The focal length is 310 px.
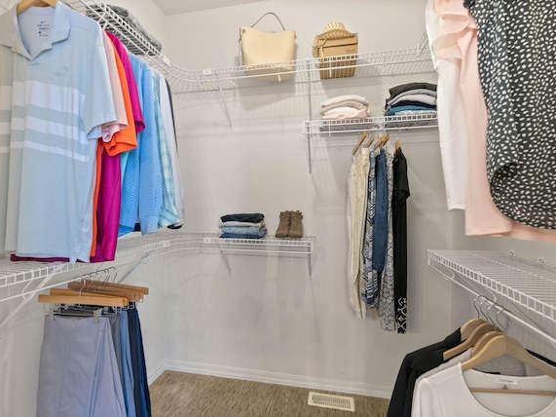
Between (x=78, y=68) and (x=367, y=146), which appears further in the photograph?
(x=367, y=146)

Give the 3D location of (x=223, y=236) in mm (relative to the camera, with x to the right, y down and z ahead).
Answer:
(-369, 187, 2100)

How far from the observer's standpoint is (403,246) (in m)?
1.73

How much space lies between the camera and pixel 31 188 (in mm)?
991

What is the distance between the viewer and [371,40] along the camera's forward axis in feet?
6.86

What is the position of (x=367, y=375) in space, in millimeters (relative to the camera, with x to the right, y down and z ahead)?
(598, 1117, 2099)

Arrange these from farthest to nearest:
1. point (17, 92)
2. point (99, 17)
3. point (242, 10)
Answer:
point (242, 10) → point (99, 17) → point (17, 92)

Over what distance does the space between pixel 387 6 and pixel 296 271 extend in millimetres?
1870

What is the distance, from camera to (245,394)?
81.4 inches

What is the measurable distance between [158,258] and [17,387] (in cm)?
114

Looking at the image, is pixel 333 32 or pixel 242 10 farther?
pixel 242 10

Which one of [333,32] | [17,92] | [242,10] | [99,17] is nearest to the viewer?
[17,92]

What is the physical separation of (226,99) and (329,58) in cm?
84

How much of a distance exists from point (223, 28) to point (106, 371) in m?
2.26

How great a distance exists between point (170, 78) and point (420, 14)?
1.79 m

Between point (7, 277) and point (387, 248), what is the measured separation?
1607 mm

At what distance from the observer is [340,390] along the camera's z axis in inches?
83.1

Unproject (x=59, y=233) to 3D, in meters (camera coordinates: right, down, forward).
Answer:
(-0.72, 0.08, 1.03)

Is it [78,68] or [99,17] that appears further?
[99,17]

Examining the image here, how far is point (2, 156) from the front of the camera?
1.04m

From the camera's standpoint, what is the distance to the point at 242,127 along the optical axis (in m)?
2.29

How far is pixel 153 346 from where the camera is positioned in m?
2.26

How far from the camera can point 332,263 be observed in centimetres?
215
